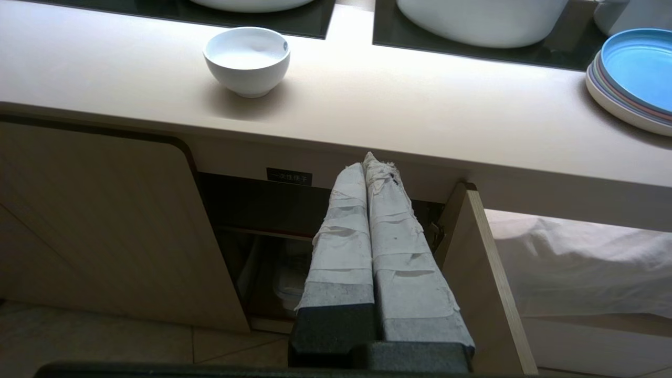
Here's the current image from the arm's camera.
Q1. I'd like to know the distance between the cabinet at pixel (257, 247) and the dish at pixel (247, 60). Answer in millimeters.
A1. 709 mm

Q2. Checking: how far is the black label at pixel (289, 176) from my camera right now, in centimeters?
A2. 49.4 cm

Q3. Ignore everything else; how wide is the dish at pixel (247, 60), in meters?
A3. 0.105 m

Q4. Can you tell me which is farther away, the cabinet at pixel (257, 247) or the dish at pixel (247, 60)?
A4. The cabinet

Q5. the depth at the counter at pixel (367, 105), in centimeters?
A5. 48.3 cm

